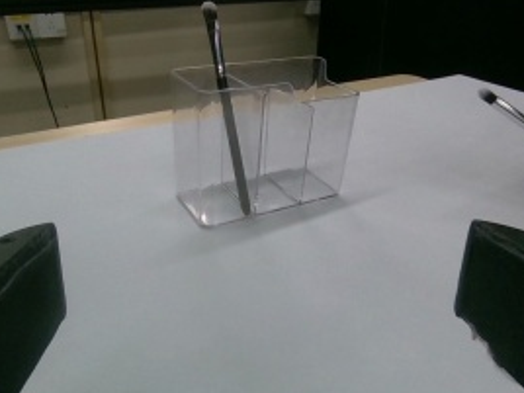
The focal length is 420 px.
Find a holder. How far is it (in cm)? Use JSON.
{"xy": [294, 110], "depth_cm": 28.6}
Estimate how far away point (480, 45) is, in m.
1.17
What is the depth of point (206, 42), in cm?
163.2
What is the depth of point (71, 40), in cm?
137.6
